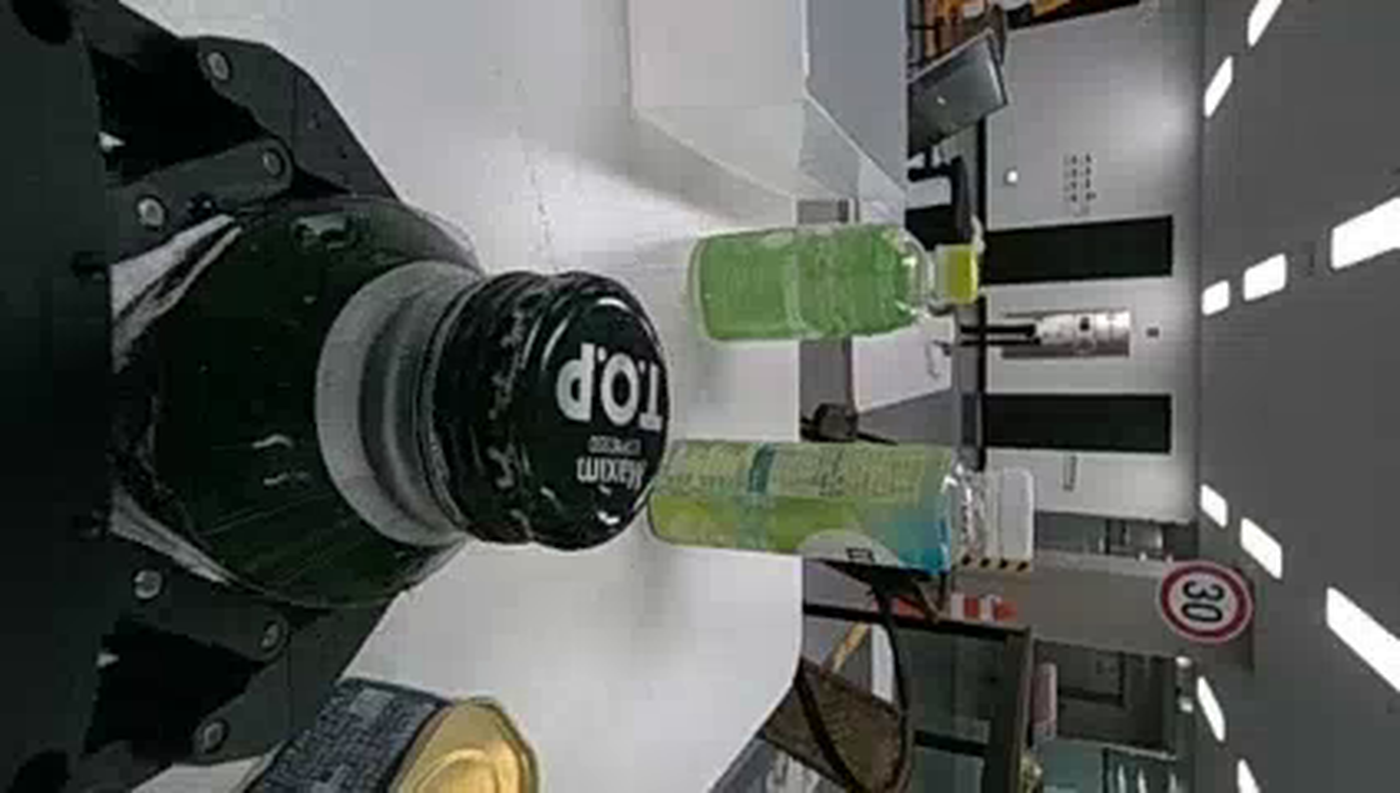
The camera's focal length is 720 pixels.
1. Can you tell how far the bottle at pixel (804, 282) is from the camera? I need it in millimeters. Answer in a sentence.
From the lens, the bottle at pixel (804, 282) is about 384 mm away.
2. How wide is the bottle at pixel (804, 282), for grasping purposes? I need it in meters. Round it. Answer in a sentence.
A gripper closing on the bottle at pixel (804, 282) needs an opening of about 0.06 m.
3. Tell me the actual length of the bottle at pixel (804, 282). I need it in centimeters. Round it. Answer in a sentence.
Taking its longest dimension, the bottle at pixel (804, 282) measures about 15 cm.
